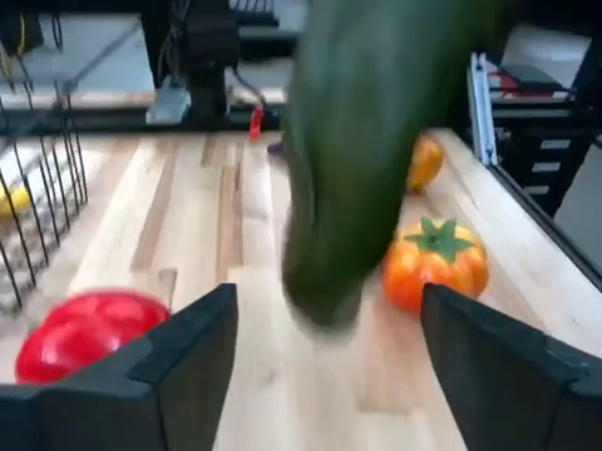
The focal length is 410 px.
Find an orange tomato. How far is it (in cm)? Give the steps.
Pixel: (437, 252)
Edges: (383, 275), (484, 249)
Size in pixels = √((484 - 383)² + (275 - 249)²) = 104 px
True size ≈ 7.6 cm
Depth = focal length · true size / size in pixels = 410 · 7.6 / 104 = 30.0 cm
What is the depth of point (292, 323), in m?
0.316
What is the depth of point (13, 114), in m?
0.584
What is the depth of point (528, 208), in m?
0.449
